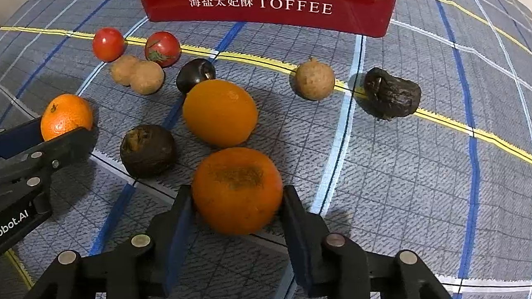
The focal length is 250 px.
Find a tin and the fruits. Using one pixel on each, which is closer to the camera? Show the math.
Tin: at (267, 5), depth ≈ 18.7 cm
Fruits: at (219, 112), depth ≈ 12.7 cm
Compare the depths: 12.7 < 18.7
Closer: fruits
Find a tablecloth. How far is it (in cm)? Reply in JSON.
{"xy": [444, 177], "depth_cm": 11.6}
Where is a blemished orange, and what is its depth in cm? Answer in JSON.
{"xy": [236, 190], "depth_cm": 10.1}
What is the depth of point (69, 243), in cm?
12.2
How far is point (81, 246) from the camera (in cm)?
12.1
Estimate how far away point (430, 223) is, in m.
0.105
